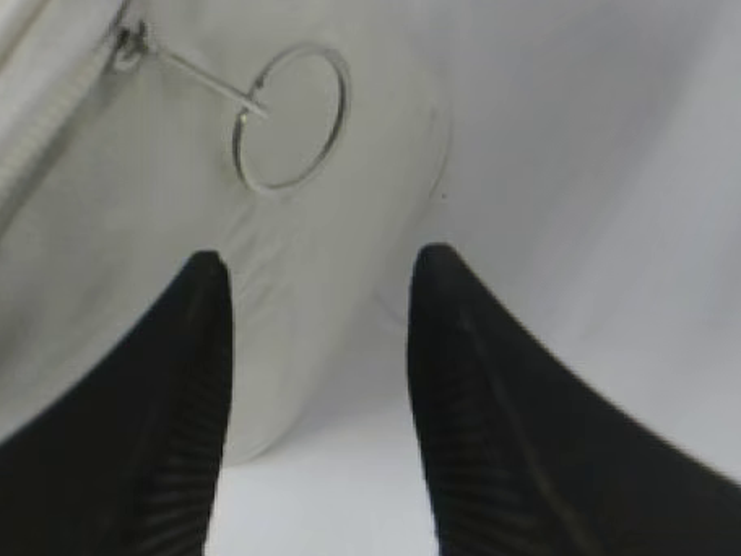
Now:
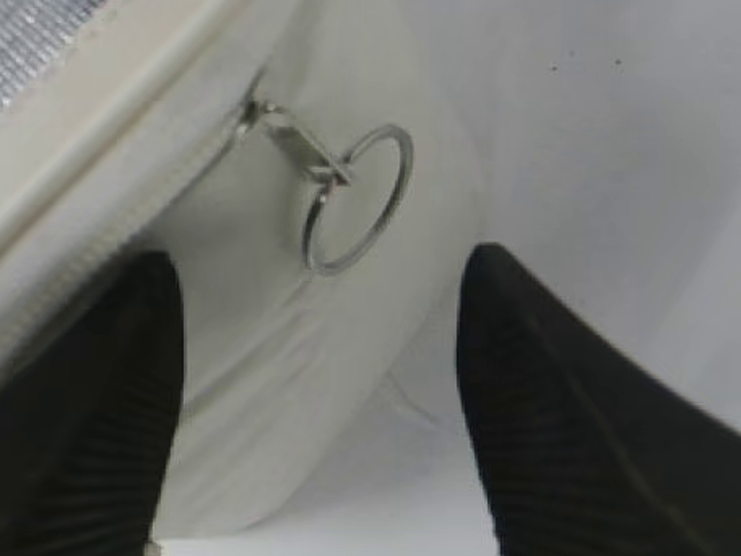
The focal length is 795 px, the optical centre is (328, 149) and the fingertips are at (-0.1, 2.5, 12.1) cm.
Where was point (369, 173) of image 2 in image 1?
[294, 94]
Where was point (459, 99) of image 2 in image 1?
[409, 22]
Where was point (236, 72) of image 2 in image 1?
[98, 1]
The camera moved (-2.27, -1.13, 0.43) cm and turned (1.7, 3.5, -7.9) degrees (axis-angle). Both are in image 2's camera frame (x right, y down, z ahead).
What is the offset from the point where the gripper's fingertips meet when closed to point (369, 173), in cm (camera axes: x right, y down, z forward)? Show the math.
Same point in image 1: (294, 94)
Lens distortion: small
With the camera's turn undone = (294, 94) rotated by (-1.7, -3.5, 7.9) degrees = (252, 110)
Shift in x = 252 − 369 = -117 px
Pixels from centre = 252 − 328 = -76 px
Depth = (focal length × move right − pixels from centre × move ahead) ÷ shift = (795 × (-2.27) − (-76) × 0.43) ÷ (-117) = (-1804.65 − (-32.68)) ÷ (-117) = -1771.97 ÷ (-117) = 15.1 cm
Right of the camera = (x − centre x) × depth ÷ focal length = (369 − 328) × 15.1 ÷ 795 = 0.8 cm
Down from the camera = (y − centre y) × depth ÷ focal length = (173 − 149) × 15.1 ÷ 795 = 0.5 cm
From the fingertips = (right, down, depth) − fingertips = (0.8, 0.5, 15.1) − (-0.1, 2.5, 12.1) = (0.9, -2.0, 3.0) cm
Between the fingers? no
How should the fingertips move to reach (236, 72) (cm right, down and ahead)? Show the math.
Same point in image 1: (98, 1)
Lens distortion: small
With the camera's turn undone = (98, 1) rotated by (-1.7, -3.5, 7.9) degrees = (67, -11)
Shift in x = 67 − 236 = -169 px
Pixels from centre = 67 − 328 = -261 px
Depth = (focal length × move right − pixels from centre × move ahead) ÷ shift = (795 × (-2.27) − (-261) × 0.43) ÷ (-169) = (-1804.65 − (-112.23)) ÷ (-169) = -1692.42 ÷ (-169) = 10.0 cm
Right of the camera = (x − centre x) × depth ÷ focal length = (236 − 328) × 10.0 ÷ 795 = -1.2 cm
Down from the camera = (y − centre y) × depth ÷ focal length = (72 − 149) × 10.0 ÷ 795 = -1.0 cm
From the fingertips = (right, down, depth) − fingertips = (-1.2, -1.0, 10.0) − (-0.1, 2.5, 12.1) = (-1.1, -3.5, -2.1) cm
Between the fingers? no
